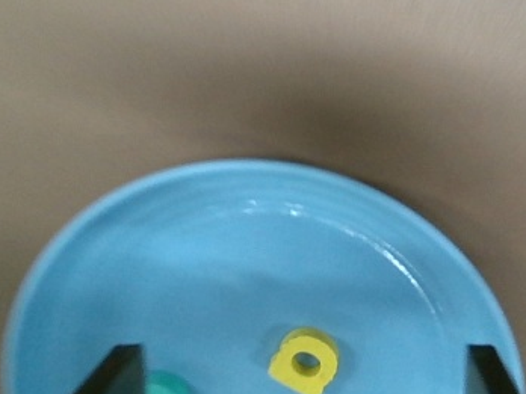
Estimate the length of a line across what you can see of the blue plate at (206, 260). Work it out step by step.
Real size ≈ 18.4 cm
Edge pixels: (9, 327), (508, 327)
Size in pixels = 508 − 9 = 499 px
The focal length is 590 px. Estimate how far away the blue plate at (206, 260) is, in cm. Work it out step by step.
Distance from the camera = focal length × real size ÷ size in pixels = 590 × 18.4 ÷ 499 = 21.8 cm
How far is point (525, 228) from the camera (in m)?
0.226
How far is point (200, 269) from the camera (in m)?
0.230
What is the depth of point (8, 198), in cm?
23.3
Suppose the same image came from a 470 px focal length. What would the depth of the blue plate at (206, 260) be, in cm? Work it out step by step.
Distance from the camera = focal length × real size ÷ size in pixels = 470 × 18.4 ÷ 499 = 17.3 cm
